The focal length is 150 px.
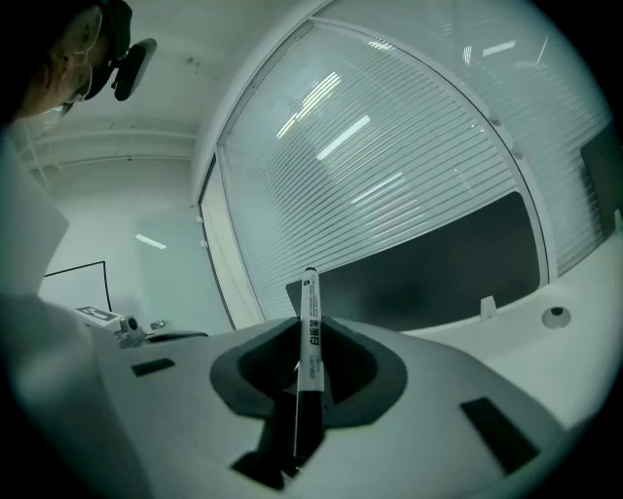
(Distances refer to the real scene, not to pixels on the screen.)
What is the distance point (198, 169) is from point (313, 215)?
6.008 ft

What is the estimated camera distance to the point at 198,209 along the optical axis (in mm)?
1598

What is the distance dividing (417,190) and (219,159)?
54.49 inches

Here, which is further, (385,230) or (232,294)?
(232,294)

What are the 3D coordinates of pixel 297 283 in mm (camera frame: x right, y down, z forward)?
(-51, 146, 568)

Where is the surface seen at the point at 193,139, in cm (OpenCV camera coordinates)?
(-181.8, -165.3, 160.7)

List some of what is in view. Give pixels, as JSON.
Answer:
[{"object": "white marker", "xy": [310, 331]}]

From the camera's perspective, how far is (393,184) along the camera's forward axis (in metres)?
0.347

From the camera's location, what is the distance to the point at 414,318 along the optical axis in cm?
31.7

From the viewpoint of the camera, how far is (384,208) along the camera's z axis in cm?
37.3

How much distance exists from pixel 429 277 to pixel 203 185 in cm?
204.2

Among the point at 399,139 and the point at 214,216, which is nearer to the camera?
the point at 399,139

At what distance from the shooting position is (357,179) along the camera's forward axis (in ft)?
1.339

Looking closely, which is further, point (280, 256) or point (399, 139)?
point (280, 256)

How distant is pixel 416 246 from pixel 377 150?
0.284 m

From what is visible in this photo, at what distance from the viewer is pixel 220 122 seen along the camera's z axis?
0.966 meters

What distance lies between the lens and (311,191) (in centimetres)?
52.1

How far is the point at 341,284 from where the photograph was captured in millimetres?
444
